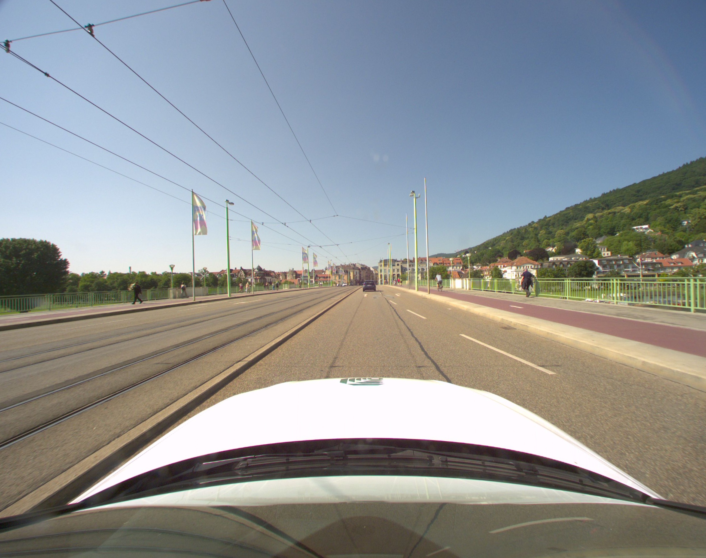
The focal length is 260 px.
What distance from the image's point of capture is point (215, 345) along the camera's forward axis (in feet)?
20.1

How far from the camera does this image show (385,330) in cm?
787

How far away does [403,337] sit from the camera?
6997mm

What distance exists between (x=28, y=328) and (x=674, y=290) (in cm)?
2464

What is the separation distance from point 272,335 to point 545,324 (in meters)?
7.35

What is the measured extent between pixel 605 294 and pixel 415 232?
750 inches

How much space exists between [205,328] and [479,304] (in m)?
11.6

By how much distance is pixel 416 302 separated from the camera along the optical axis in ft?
55.0

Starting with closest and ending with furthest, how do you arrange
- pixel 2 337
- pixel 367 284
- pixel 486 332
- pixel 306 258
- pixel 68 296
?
pixel 486 332 → pixel 2 337 → pixel 68 296 → pixel 367 284 → pixel 306 258

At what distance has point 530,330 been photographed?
7.24 meters

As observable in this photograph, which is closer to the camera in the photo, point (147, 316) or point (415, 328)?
point (415, 328)

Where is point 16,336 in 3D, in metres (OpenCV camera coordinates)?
(-12.11, 2.07, 9.37)

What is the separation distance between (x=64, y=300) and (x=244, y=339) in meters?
20.0

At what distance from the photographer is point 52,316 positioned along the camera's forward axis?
1403 centimetres

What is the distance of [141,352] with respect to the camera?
5643mm

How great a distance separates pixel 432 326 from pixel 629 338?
174 inches

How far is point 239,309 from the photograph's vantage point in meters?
14.8

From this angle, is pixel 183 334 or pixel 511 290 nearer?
pixel 183 334

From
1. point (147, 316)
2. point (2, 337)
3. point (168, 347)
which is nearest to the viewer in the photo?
point (168, 347)

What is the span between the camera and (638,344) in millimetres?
4949

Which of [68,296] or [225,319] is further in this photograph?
[68,296]

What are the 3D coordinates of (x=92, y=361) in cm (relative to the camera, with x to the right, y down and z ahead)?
(-513, 160, 510)

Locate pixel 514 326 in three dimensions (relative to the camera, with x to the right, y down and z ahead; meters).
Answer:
(4.74, 1.47, 8.00)
